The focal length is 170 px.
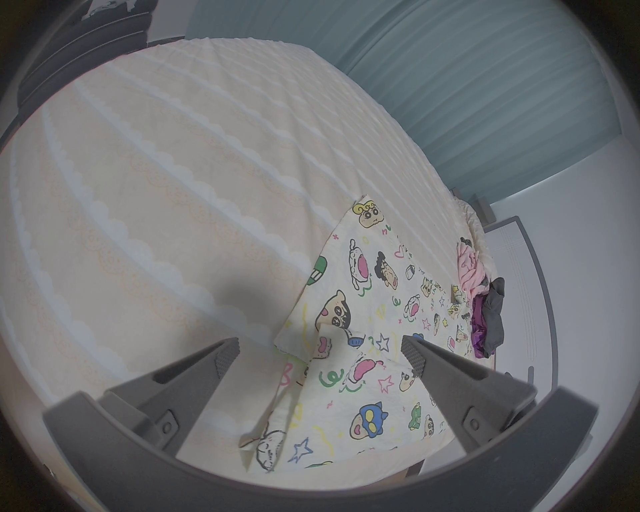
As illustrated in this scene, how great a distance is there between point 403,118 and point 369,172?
118.1cm

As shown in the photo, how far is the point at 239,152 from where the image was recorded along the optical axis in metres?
0.170

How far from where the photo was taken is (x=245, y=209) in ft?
0.508

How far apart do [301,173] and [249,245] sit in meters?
0.126

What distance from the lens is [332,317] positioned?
16.6 centimetres

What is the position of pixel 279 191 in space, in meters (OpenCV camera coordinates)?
(-0.044, -0.072, 0.184)

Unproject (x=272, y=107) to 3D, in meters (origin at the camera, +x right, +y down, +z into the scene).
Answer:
(-0.078, -0.251, 0.229)

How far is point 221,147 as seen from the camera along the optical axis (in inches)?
6.25

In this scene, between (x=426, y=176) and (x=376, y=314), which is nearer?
(x=376, y=314)

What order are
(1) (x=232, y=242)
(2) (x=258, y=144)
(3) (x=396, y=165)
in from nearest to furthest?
1. (1) (x=232, y=242)
2. (2) (x=258, y=144)
3. (3) (x=396, y=165)

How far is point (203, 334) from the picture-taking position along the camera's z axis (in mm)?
105

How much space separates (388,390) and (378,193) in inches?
12.75

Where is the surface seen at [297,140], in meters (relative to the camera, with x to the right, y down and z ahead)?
(-0.032, -0.177, 0.233)

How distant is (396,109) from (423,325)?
1.413 metres

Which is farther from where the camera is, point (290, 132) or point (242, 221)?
point (290, 132)

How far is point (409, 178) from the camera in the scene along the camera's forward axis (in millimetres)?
489

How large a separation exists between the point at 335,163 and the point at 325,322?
0.243 meters

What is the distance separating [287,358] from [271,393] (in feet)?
0.109

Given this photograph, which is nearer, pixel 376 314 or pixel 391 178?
pixel 376 314

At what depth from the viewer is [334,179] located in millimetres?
249

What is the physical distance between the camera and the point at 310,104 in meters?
0.302

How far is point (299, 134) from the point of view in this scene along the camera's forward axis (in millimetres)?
241

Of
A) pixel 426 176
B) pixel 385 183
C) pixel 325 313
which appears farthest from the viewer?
pixel 426 176
